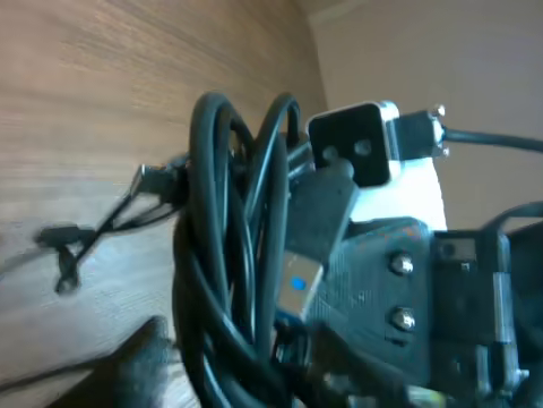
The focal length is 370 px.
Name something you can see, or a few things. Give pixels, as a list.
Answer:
- black cables (200,282)

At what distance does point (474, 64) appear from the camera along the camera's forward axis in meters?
0.783

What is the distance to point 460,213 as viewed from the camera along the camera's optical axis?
818mm

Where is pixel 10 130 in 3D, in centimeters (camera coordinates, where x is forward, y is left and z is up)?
(21.5, 16.3, 4.6)

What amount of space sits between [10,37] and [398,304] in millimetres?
275

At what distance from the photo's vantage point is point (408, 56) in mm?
828

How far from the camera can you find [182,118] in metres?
0.376

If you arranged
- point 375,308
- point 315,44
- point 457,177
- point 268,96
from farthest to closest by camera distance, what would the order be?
point 315,44 → point 457,177 → point 268,96 → point 375,308

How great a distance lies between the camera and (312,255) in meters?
0.128

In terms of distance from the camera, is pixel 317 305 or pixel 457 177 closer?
pixel 317 305

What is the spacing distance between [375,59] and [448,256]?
0.798 m

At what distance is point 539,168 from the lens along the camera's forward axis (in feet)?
2.486

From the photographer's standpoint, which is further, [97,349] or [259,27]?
[259,27]

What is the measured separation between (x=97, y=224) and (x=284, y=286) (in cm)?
19.4

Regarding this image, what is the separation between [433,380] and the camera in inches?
5.59

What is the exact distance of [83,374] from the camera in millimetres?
230

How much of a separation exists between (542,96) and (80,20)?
2.691ft

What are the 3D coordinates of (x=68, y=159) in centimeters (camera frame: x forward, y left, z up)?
(24.9, 14.4, 3.2)
